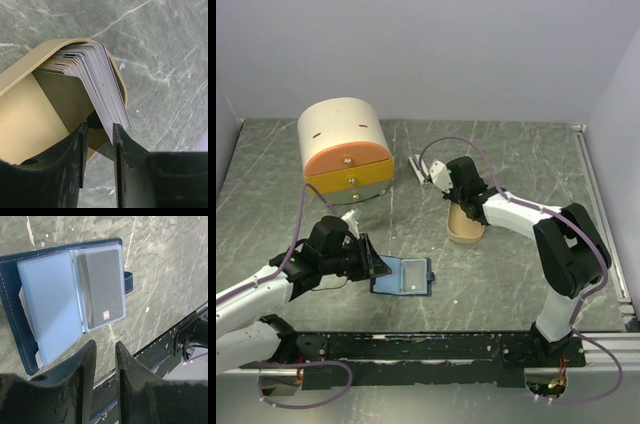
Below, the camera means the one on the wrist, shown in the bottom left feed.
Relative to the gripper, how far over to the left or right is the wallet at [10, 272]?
0.066 meters left
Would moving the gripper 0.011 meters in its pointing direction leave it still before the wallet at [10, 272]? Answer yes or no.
yes
